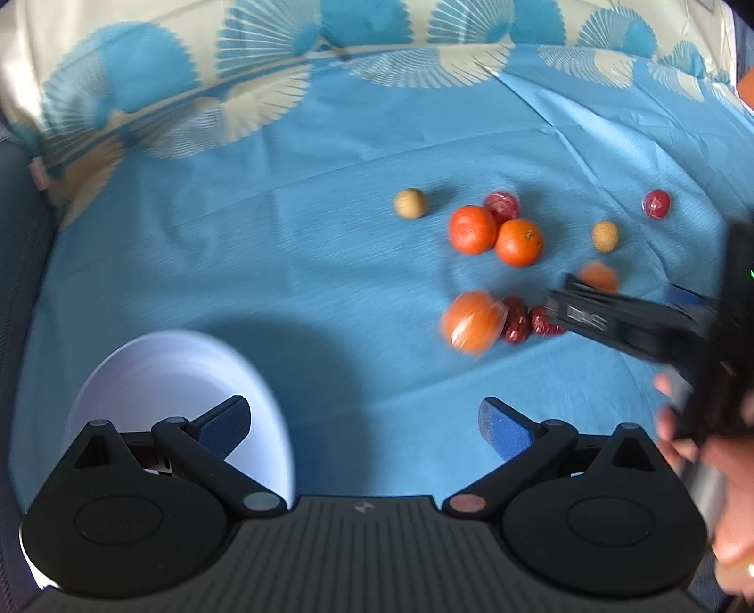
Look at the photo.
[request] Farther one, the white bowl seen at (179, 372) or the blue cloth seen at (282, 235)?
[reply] The blue cloth
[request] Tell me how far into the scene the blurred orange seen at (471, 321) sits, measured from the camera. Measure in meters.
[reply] About 0.203 m
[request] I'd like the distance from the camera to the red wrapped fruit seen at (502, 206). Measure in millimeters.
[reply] About 244 mm
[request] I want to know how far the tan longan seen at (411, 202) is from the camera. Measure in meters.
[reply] About 0.262 m
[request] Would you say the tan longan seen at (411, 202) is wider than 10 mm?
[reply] Yes
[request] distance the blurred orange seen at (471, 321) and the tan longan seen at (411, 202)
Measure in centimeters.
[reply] About 11.2 cm
